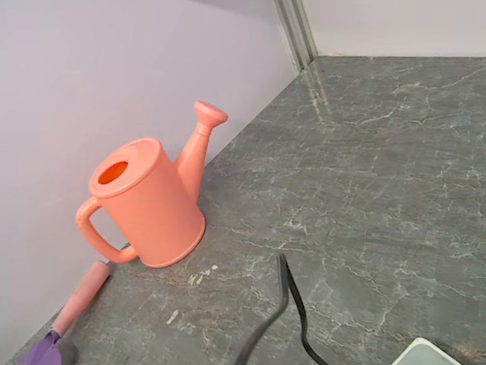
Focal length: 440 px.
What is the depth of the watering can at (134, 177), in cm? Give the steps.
True span ≈ 12.6 cm
Edges: (95, 170), (199, 189)
Apparent span = √((199 - 95)² + (189 - 170)²) = 106 px
Distance from the camera = focal length · true span / apparent span = 440 · 12.6 / 106 = 52.3 cm
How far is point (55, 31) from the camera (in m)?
0.541
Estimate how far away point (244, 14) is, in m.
0.711
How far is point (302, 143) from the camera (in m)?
0.592
